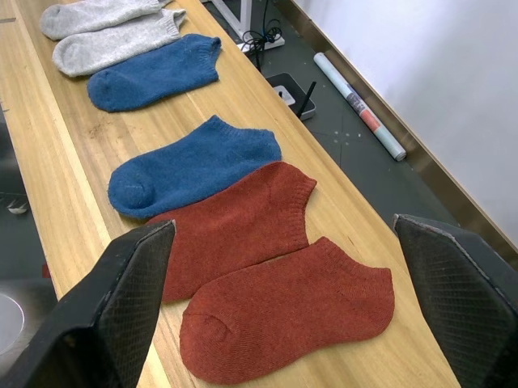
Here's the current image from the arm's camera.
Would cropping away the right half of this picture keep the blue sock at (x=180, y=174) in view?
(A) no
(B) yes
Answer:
B
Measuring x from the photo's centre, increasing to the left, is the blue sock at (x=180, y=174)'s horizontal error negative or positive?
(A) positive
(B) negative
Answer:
A
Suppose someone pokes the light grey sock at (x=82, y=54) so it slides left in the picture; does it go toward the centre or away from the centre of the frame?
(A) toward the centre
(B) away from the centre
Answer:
B
